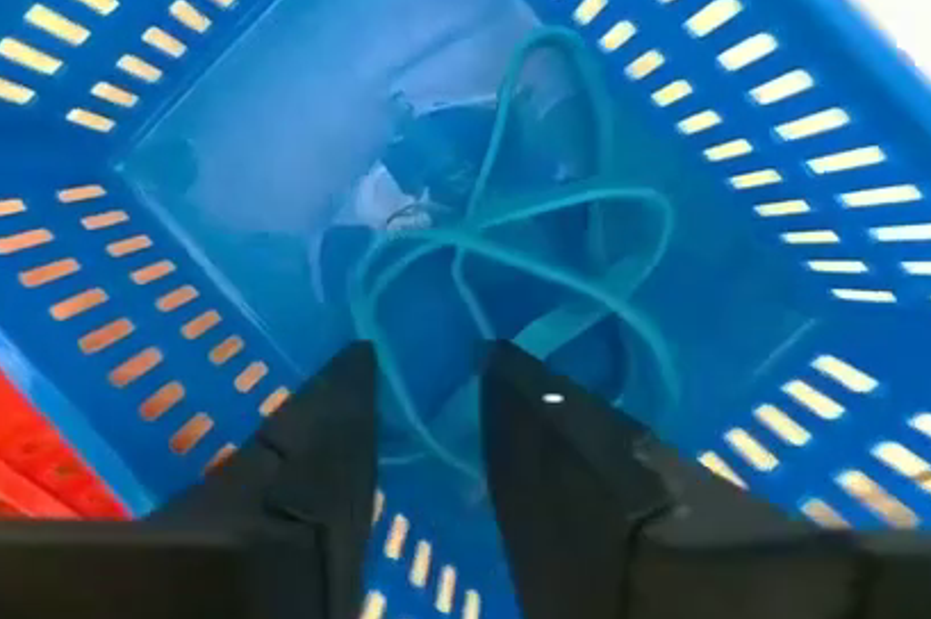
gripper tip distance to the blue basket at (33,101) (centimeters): 8.1
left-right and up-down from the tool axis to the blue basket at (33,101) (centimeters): left by 6.6, up by 3.6
